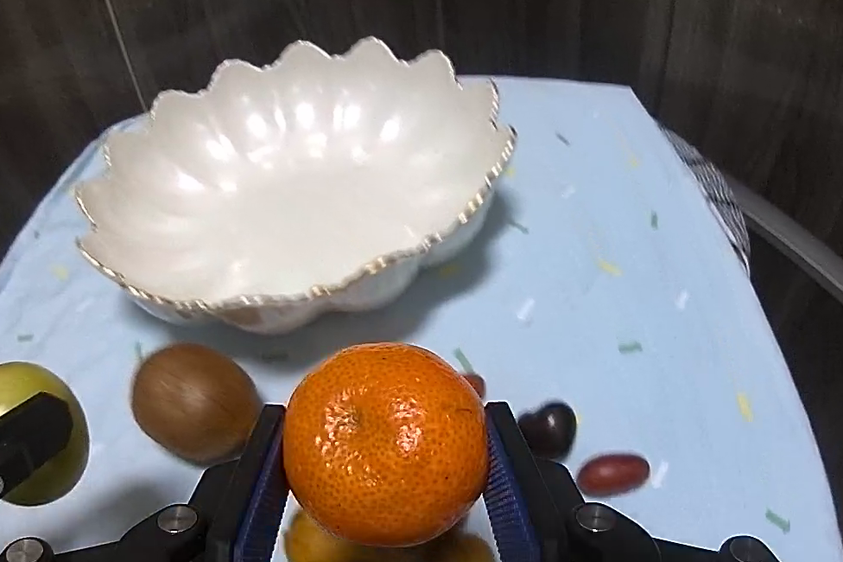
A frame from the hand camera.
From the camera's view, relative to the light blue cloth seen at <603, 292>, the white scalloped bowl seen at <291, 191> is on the left.
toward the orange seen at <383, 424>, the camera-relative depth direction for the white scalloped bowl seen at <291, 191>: closer
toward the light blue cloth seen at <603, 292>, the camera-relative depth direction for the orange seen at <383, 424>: farther
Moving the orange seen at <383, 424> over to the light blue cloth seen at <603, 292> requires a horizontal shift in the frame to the right.
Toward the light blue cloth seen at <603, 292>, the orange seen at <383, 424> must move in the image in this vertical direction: up.
